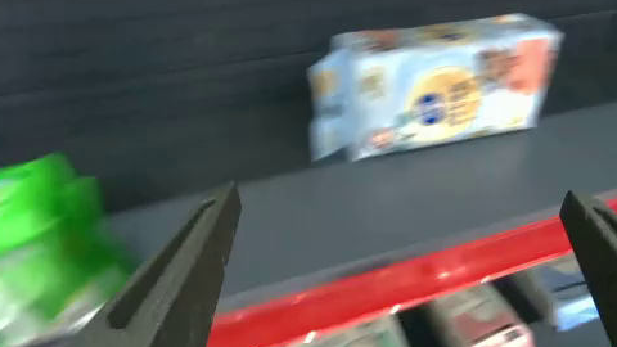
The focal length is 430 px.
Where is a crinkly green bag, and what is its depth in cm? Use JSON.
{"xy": [26, 252], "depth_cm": 24.9}
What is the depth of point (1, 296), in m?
0.261
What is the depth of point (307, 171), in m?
0.443
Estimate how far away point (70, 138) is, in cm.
52.6
